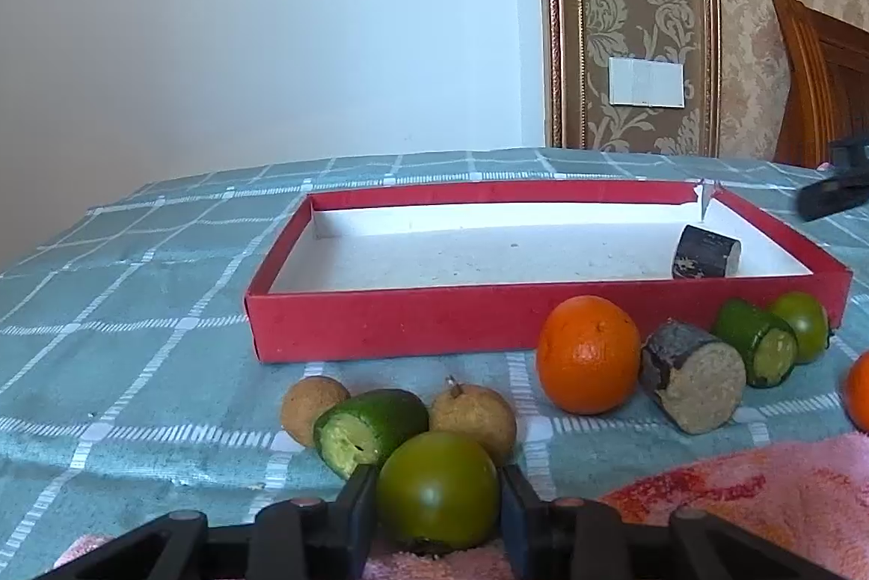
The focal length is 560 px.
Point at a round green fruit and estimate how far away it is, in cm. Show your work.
Pixel: (439, 499)
Opposite edges: (438, 430), (438, 551)
Span in pixels = 551 − 430 = 121 px
Physical span ≈ 3.1 cm
Depth = focal length × physical span / span in pixels = 560 × 3.1 / 121 = 14.3 cm
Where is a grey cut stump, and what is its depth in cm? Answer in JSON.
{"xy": [692, 376], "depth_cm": 17.8}
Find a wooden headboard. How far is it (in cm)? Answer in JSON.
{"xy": [852, 86], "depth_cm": 96.7}
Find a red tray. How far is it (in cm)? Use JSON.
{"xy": [381, 325], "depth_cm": 23.5}
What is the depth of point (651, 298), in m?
0.232
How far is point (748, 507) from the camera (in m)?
0.131
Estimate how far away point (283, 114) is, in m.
0.846
